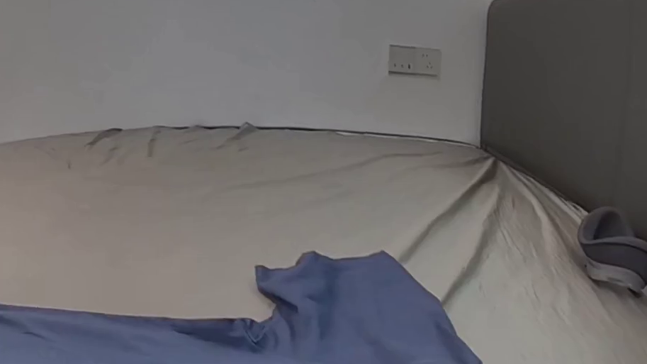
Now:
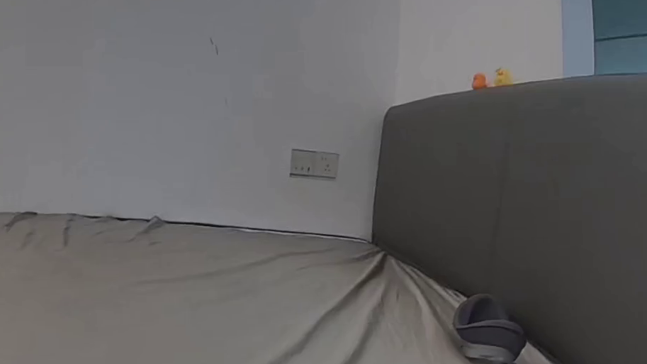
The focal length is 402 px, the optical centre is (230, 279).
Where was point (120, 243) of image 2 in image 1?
[208, 150]
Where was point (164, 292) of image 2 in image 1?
[254, 197]
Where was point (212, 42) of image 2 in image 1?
out of view
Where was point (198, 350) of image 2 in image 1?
[291, 258]
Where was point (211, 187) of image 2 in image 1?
[304, 89]
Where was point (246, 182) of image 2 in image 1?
[341, 82]
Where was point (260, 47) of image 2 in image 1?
out of view
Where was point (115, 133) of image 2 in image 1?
[195, 40]
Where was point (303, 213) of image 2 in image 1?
[405, 114]
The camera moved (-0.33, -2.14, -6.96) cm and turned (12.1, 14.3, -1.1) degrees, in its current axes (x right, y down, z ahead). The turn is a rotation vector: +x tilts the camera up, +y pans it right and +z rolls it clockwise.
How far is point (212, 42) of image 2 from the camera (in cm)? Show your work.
Match in image 1: out of view, so can't triangulate
Estimated depth ≈ 126.0 cm
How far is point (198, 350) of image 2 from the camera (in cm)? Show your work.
Match in image 1: (291, 258)
Lens distortion: small
With the camera's turn undone = (291, 258) rotated by (-12.1, -14.3, 1.1) degrees = (189, 344)
Parallax in x = 189 - 198 = -9 px, too small to triangulate
Estimated depth ≈ 55.8 cm
